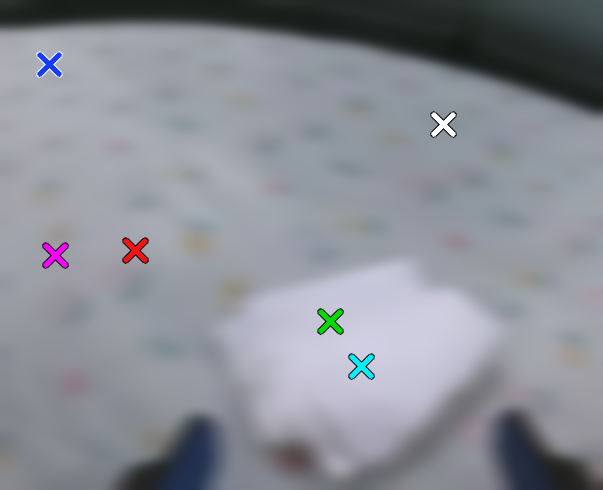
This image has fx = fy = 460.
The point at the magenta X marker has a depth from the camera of 205 mm.
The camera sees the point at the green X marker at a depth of 184 mm.
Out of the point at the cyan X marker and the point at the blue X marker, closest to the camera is the point at the cyan X marker.
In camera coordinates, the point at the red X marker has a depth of 210 mm.
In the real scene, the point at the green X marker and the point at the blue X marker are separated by 290 mm, point to point.
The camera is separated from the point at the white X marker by 284 mm.
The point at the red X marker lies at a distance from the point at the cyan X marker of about 119 mm.
